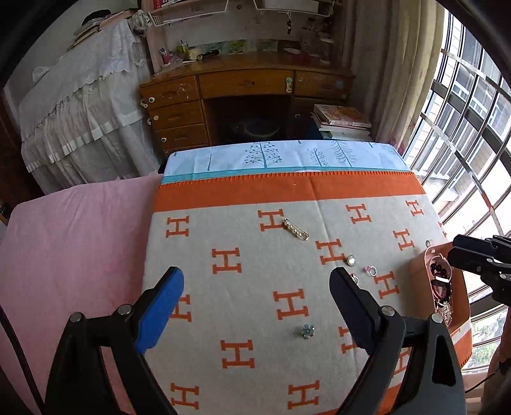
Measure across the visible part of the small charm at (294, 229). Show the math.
Real size ~ 5.2 cm
Edge pixels: (283, 221), (307, 239)
Apparent size = sqrt((307 - 283)**2 + (239 - 221)**2) = 30 px
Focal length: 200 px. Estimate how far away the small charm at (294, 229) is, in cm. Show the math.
Distance = focal length * real size / apparent size = 200 * 5.2 / 30 = 34.7 cm
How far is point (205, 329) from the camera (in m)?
0.250
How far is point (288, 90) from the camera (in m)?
0.884
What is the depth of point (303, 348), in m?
0.230
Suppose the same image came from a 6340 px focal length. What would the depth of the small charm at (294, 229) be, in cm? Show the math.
Distance = focal length * real size / apparent size = 6340 * 5.2 / 30 = 1098.9 cm
